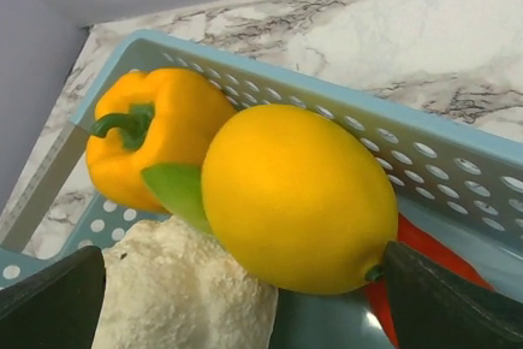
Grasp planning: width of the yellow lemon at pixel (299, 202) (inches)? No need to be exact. It measures about 3in.
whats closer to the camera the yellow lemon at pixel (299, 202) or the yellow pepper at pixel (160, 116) The yellow lemon is closer to the camera.
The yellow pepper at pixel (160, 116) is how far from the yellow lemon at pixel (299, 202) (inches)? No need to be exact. About 4in apart.
